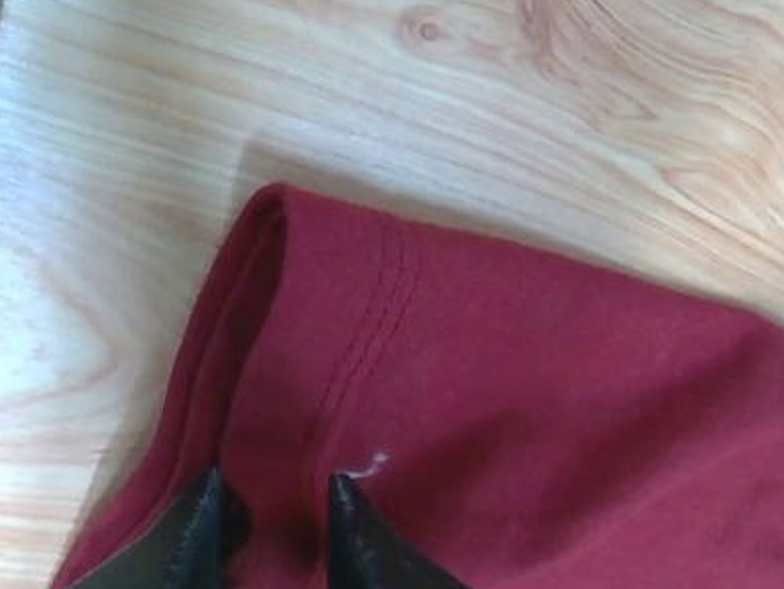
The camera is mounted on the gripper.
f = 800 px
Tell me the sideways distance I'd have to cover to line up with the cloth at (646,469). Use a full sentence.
Laterally, the cloth at (646,469) lies away from the gripper tips by 8.1 cm to the right.

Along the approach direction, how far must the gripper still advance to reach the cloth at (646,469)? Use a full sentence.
The approach-axis offset between the TCP and the cloth at (646,469) is 1.7 cm.

